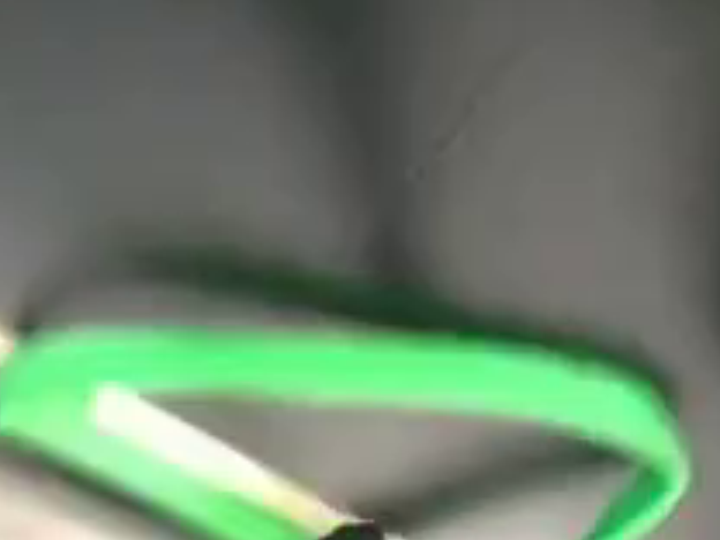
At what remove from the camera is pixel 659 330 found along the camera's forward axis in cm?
11.9

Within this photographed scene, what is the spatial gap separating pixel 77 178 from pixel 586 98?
5.0cm

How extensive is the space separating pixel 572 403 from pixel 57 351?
5.8cm

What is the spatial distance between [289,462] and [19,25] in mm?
65

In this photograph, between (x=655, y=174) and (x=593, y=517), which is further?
(x=593, y=517)

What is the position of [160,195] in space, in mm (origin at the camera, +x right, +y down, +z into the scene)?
(-19, -7, 114)

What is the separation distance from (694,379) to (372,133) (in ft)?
0.155

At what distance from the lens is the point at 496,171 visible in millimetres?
106

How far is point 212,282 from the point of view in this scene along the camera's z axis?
12.2 centimetres

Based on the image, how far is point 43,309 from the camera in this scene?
0.424 ft

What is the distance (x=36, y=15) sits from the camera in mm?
101

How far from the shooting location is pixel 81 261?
0.402 feet

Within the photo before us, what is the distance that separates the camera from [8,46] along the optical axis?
0.341ft

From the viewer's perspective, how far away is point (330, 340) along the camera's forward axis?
0.126 m

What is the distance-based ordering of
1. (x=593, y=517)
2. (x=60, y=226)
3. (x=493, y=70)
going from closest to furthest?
(x=493, y=70)
(x=60, y=226)
(x=593, y=517)

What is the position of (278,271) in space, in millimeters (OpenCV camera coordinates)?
(-8, 0, 120)

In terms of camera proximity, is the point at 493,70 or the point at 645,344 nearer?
the point at 493,70
